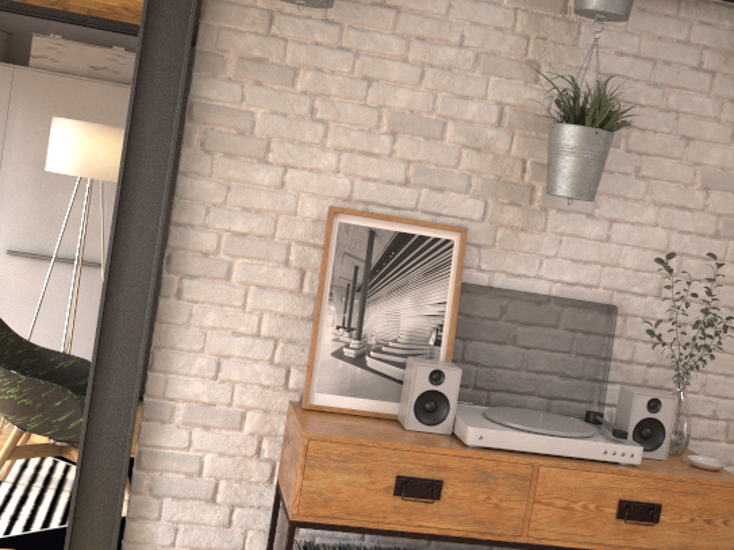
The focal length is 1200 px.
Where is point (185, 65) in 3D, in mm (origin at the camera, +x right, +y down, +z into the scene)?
(-487, -567, 3303)

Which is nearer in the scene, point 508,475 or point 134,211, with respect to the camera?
point 508,475

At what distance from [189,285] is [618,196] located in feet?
4.29

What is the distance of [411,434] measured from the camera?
3258 millimetres

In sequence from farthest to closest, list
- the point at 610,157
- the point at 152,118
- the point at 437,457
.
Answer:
1. the point at 610,157
2. the point at 152,118
3. the point at 437,457

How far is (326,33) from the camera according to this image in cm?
344

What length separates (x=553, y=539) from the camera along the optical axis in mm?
3202

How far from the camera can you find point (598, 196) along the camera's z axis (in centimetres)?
361

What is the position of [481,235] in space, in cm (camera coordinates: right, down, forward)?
(34, -12, 357)

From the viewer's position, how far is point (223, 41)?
3405mm

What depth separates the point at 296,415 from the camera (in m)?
3.28

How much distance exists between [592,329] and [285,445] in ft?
3.26

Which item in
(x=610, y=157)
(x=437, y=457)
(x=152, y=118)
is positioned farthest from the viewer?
(x=610, y=157)

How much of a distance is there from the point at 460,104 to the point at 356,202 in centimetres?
42

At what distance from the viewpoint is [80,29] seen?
791cm

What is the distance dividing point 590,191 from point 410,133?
55cm

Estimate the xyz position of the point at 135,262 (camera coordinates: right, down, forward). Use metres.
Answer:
(-0.64, -0.03, 3.39)

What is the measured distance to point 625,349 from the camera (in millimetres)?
3666

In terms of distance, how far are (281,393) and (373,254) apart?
1.60 ft

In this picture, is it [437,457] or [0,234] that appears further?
[0,234]

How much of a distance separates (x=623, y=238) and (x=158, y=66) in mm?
1459

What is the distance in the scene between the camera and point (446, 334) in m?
3.48
